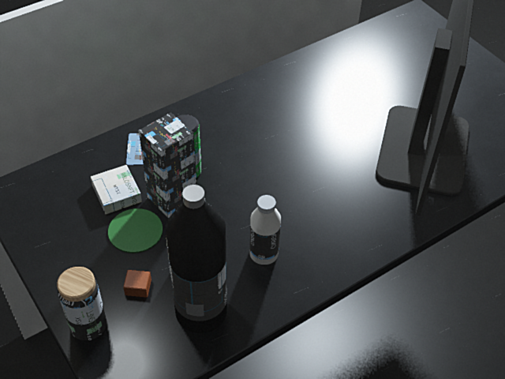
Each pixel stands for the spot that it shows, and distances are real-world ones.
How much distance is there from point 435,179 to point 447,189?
0.032 m

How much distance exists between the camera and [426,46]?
5.693 feet

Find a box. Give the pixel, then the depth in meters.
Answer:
(116, 189), 1.404 meters

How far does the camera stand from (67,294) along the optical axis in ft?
3.698

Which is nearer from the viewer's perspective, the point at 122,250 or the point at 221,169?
the point at 122,250

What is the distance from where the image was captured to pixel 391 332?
7.427 feet

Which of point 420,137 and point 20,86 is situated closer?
point 420,137

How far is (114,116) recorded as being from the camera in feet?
5.987

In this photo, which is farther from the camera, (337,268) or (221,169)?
(221,169)

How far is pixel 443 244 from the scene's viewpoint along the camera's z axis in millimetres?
2482

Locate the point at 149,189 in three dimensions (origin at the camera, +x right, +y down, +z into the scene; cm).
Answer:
(-19.3, -0.1, 139.5)

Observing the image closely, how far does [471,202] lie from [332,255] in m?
0.305

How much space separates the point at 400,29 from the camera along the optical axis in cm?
177.6

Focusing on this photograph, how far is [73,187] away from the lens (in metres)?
1.440

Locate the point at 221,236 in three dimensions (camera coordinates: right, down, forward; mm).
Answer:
(-45, 68, 1078)

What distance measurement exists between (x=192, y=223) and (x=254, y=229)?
0.237 metres

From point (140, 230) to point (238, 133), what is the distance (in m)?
0.312

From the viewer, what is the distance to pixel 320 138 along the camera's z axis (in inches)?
60.52
